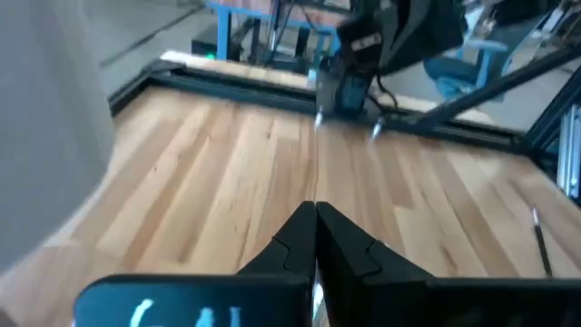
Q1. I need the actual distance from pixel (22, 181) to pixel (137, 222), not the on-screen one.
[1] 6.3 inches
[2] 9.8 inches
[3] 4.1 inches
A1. [2] 9.8 inches

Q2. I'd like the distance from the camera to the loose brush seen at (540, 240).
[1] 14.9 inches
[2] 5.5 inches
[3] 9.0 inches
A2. [1] 14.9 inches

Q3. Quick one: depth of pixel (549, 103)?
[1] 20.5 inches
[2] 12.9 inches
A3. [1] 20.5 inches

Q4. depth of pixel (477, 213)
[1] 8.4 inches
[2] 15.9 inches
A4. [2] 15.9 inches

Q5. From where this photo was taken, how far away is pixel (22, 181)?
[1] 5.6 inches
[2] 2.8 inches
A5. [2] 2.8 inches

